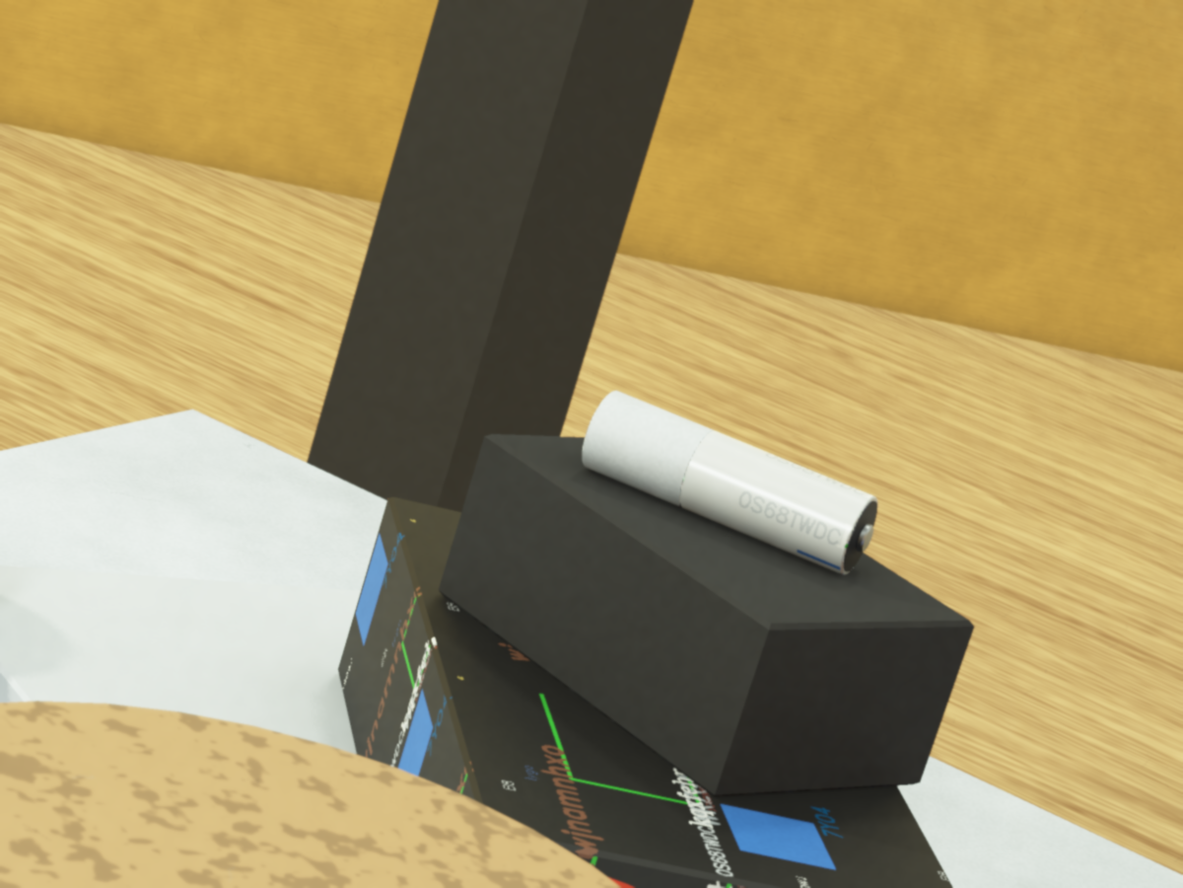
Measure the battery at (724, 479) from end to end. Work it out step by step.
Real span ~ 5.2 cm
Edges: (589, 423), (870, 540)
Apparent span = sqrt((870 - 589)**2 + (540 - 423)**2) = 304 px
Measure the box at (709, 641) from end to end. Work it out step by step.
Real span ~ 9.1 cm
Edges: (454, 537), (936, 735)
Apparent span = sqrt((936 - 454)**2 + (735 - 537)**2) = 521 px
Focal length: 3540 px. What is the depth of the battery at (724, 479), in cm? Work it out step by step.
Depth = focal length * real span / apparent span = 3540 * 5.2 / 304 = 60.6 cm
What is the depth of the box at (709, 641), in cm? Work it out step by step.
Depth = focal length * real span / apparent span = 3540 * 9.1 / 521 = 61.8 cm
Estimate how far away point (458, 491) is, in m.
2.017
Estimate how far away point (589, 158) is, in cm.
199.4
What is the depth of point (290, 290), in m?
3.362
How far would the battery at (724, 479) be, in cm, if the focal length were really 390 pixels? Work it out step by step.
Depth = focal length * real span / apparent span = 390 * 5.2 / 304 = 6.7 cm
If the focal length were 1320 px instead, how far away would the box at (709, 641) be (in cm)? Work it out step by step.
Depth = focal length * real span / apparent span = 1320 * 9.1 / 521 = 23.1 cm
